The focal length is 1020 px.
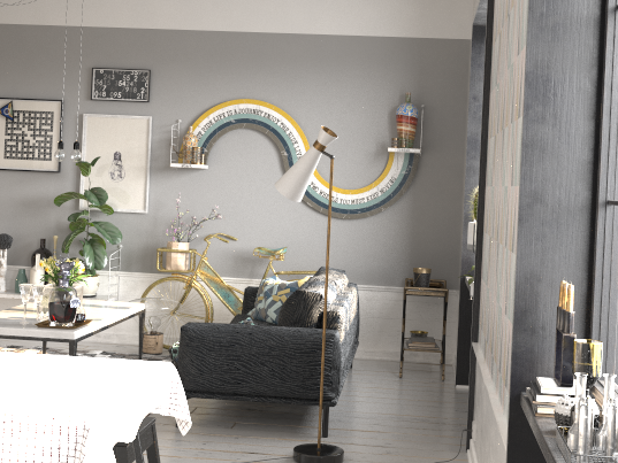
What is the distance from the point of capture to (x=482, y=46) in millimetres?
7144

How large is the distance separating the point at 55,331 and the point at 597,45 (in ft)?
12.3

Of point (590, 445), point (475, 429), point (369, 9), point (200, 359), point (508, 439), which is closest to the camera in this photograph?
point (590, 445)

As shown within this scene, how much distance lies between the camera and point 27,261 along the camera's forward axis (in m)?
8.61

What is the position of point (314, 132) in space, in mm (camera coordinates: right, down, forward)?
(48, -810, 8288)

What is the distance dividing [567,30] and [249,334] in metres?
3.05

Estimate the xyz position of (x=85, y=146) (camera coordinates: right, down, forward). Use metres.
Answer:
(-1.86, -0.71, 8.48)

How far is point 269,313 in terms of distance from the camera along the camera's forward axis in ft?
23.3

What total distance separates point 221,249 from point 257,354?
2.87 metres

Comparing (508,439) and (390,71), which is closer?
(508,439)

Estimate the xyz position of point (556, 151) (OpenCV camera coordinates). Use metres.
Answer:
(0.76, -0.25, 3.12)

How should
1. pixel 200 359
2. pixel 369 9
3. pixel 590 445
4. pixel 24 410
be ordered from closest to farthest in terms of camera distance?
pixel 590 445 < pixel 24 410 < pixel 200 359 < pixel 369 9

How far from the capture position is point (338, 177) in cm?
828

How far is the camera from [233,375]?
5.65 meters

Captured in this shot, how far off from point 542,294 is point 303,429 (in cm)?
298

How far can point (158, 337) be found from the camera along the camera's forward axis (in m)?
8.03

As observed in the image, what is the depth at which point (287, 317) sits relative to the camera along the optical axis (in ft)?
19.6

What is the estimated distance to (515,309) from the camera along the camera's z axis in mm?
3152

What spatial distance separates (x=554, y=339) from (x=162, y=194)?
570 cm

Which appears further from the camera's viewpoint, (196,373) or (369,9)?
(369,9)

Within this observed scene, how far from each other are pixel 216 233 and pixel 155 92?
4.20 ft

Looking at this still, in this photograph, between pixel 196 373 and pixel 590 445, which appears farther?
pixel 196 373

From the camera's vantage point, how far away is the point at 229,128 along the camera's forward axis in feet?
27.3
